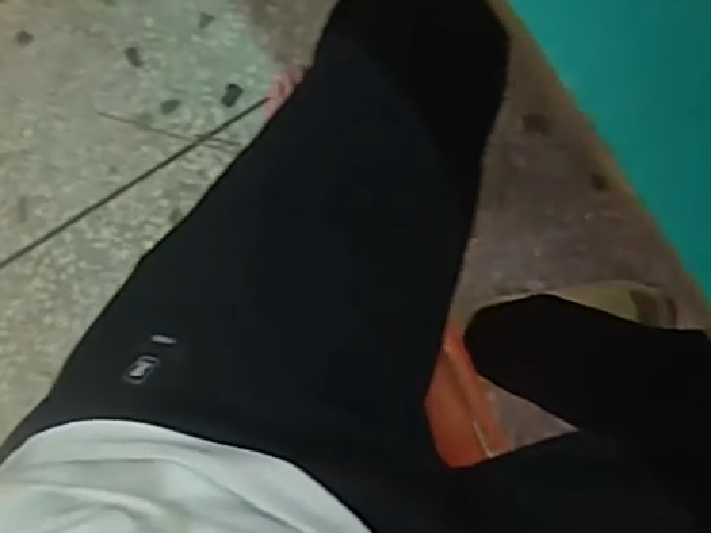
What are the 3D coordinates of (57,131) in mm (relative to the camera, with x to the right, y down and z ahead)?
(-383, -175, 1000)

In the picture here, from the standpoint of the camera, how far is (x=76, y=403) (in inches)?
17.42

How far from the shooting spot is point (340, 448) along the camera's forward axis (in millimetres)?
442

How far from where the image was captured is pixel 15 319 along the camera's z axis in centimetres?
101.9

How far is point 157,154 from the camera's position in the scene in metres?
1.007

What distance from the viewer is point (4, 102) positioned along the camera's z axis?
996 millimetres

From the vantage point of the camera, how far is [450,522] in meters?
0.440

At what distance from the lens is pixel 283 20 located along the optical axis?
1009 millimetres

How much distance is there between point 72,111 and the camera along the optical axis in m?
1.005

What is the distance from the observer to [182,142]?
1012 millimetres
